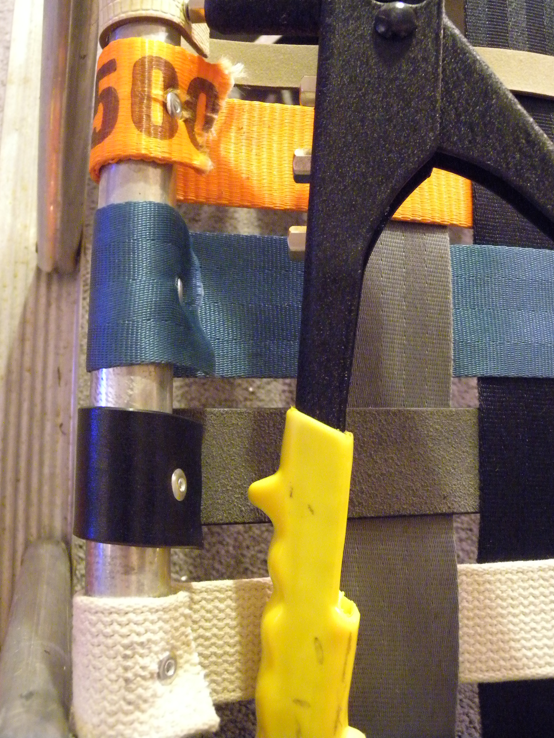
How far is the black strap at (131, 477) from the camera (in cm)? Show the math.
Endpoints: (138, 411), (138, 546)
Real span ~ 4.1 cm
Apparent span = 546 - 411 = 135 px
Focal length ~ 690 px
Depth = focal length * real span / apparent span = 690 * 4.1 / 135 = 21.0 cm
